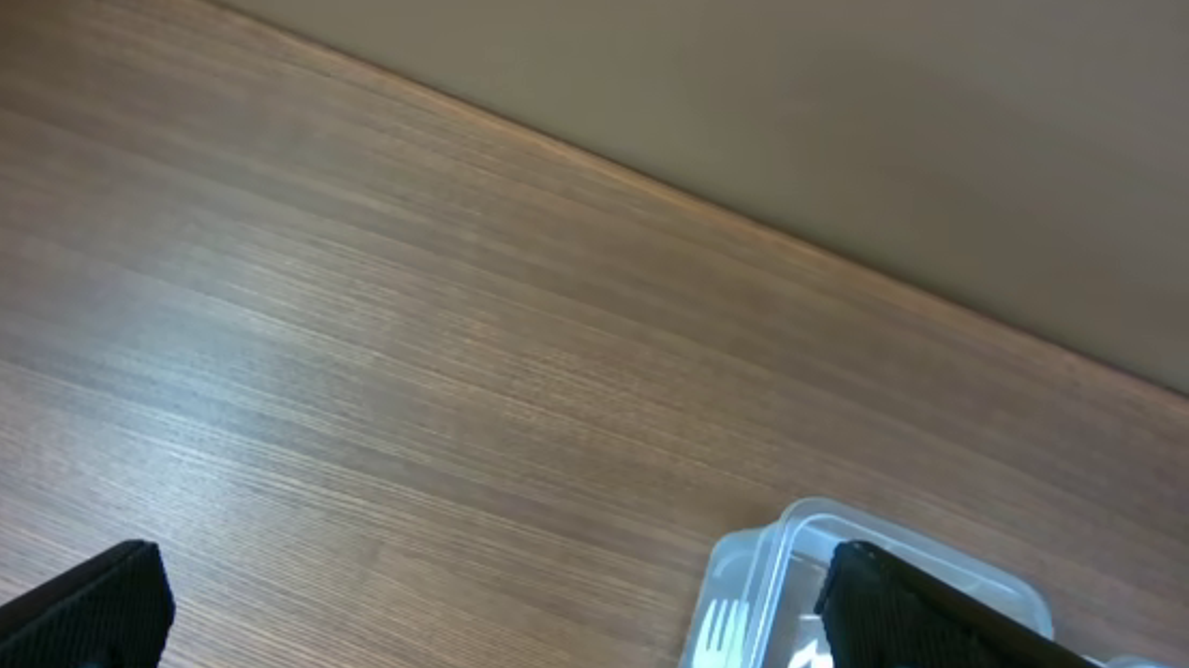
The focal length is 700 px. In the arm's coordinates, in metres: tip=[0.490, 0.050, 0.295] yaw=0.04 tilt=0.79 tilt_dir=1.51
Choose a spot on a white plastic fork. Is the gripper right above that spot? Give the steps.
White plastic fork: pixel (713, 647)
Where the gripper would land: (438, 568)
Gap right in the image: about 0.155 m
Gap up in the image: about -0.040 m
Image right, in the arm's axes = (cos(yaw), sin(yaw)) = (cos(0.04), sin(0.04)) = (0.999, 0.040)
Image up, in the arm's axes = (-sin(yaw), cos(yaw)) = (-0.040, 0.999)
Move = gap right * image right + gap up * image up = 0.155 * (0.999, 0.040) + (-0.040) * (-0.040, 0.999) = (0.156, -0.034) m
New position = tip + move = (0.490, 0.050) + (0.156, -0.034) = (0.646, 0.016) m
Distance to move = sqrt(0.156^2 + (-0.034)^2) = 0.160 m
Lined up (within 0.02 m)? 0.160 >= 0.02, so no
